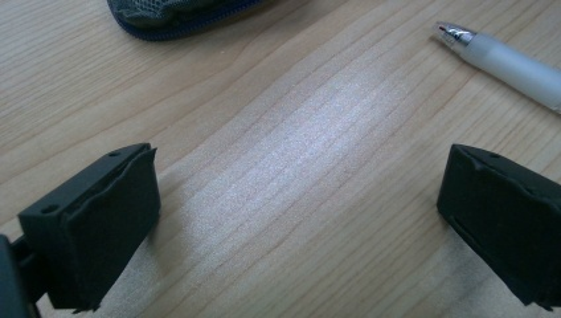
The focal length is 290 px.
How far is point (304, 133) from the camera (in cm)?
10.7
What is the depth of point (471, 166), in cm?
7.4
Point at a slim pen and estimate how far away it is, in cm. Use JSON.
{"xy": [524, 73], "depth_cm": 10.9}
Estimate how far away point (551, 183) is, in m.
0.063
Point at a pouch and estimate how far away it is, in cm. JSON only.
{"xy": [156, 20], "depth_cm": 11.2}
